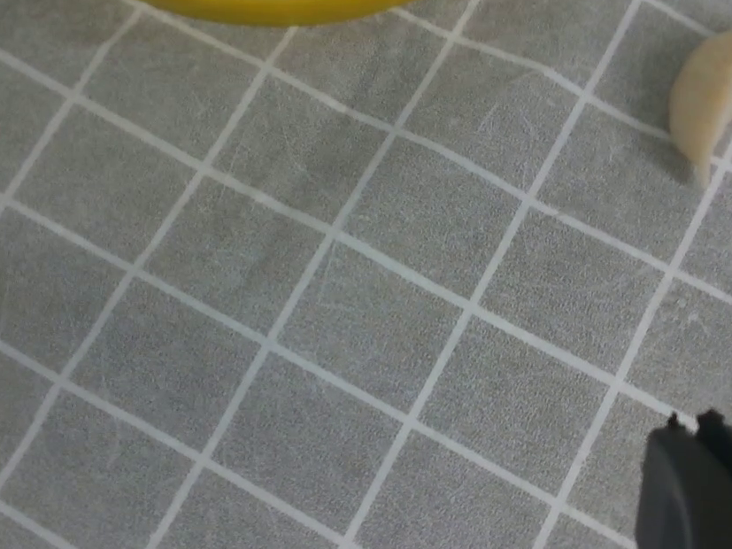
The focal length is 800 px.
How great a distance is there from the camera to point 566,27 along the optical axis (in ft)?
0.89

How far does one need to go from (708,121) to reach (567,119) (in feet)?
0.14

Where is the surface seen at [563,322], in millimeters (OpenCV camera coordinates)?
(61, 15, 246)

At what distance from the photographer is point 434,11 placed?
0.28 meters

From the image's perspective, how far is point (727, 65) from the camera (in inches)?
9.51

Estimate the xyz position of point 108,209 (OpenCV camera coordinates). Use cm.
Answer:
(-8.2, -2.1, 26.0)

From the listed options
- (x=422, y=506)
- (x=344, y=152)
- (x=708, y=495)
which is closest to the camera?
(x=708, y=495)

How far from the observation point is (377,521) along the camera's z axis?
232mm

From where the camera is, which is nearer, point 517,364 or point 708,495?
point 708,495

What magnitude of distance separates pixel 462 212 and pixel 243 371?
0.278 feet

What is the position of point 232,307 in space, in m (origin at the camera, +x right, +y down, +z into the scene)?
(-0.041, 0.010, 0.249)

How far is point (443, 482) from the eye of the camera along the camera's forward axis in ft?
0.77

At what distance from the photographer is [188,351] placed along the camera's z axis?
0.808ft

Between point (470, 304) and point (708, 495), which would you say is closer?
point (708, 495)

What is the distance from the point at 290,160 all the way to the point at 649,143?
116 millimetres

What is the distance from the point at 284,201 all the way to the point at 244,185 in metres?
0.01

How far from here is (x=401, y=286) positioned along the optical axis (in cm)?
25.0

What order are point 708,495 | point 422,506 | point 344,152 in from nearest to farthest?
point 708,495
point 422,506
point 344,152

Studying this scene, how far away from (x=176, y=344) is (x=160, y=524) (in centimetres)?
5.3

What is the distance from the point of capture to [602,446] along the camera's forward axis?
23.5cm

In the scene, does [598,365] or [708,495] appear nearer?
[708,495]

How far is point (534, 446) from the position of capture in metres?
0.24

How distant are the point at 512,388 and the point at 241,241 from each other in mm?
96
